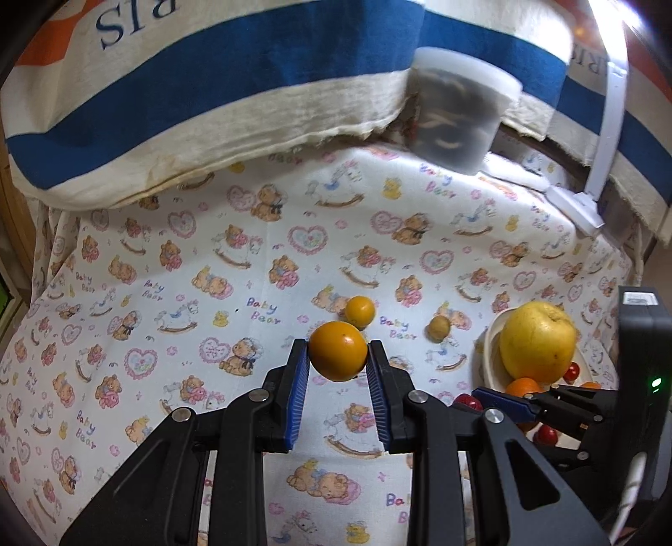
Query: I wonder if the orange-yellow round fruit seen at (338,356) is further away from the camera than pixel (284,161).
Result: No.
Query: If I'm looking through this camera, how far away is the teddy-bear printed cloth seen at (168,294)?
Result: 0.234 m.
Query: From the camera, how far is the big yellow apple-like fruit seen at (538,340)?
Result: 0.167 m.
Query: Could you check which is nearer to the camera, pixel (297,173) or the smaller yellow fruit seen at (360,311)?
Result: Pixel (297,173).
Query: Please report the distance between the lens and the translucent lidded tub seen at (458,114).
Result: 0.165 m.
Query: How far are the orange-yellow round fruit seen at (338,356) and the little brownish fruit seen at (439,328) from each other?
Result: 0.161 m.
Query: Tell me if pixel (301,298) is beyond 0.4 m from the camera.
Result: No.
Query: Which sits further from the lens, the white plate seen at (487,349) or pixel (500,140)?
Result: Pixel (500,140).
